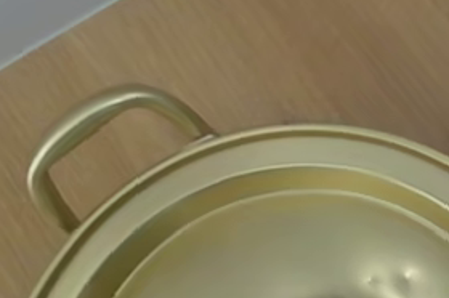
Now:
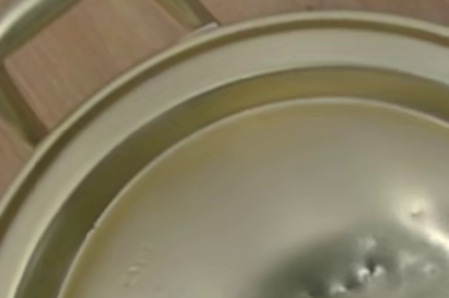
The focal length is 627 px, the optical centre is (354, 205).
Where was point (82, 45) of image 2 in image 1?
[101, 146]
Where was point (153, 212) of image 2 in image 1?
[161, 284]
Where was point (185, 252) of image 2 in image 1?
out of view
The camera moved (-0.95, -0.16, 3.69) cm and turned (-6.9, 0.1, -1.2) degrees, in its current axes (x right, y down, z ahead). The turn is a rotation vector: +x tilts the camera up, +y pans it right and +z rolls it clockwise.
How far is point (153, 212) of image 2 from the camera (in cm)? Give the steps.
Same point in image 1: (161, 284)
Lens distortion: small
Corrected for the turn = (161, 284) rotated by (6.9, -0.1, 1.2) degrees = (160, 204)
Disparity in y = 204 - 212 = -8 px, too small to triangulate
Estimated depth ≈ 14.5 cm
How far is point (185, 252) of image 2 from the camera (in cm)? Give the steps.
Same point in image 1: out of view, so can't triangulate
Estimated depth ≈ 14.2 cm
